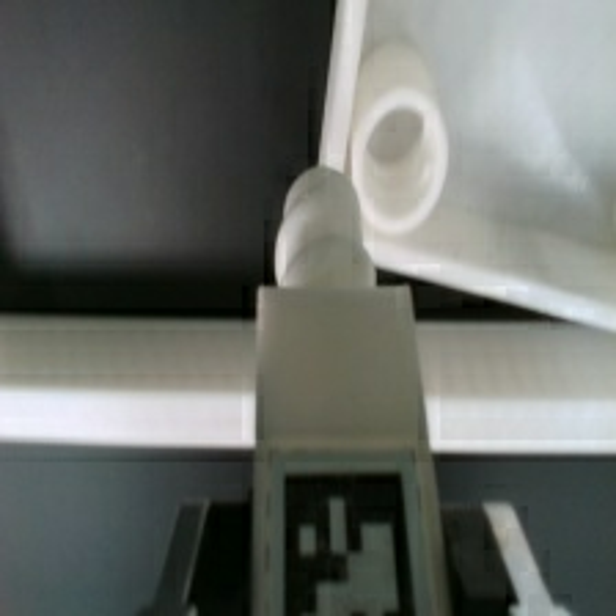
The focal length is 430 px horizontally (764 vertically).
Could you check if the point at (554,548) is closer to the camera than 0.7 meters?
yes
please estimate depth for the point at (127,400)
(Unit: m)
~0.196 meters
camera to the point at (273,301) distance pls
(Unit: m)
~0.081 meters
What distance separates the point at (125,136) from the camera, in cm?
~18.2 centimeters
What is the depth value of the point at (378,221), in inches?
~6.3 inches
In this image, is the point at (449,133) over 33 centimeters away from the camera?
no
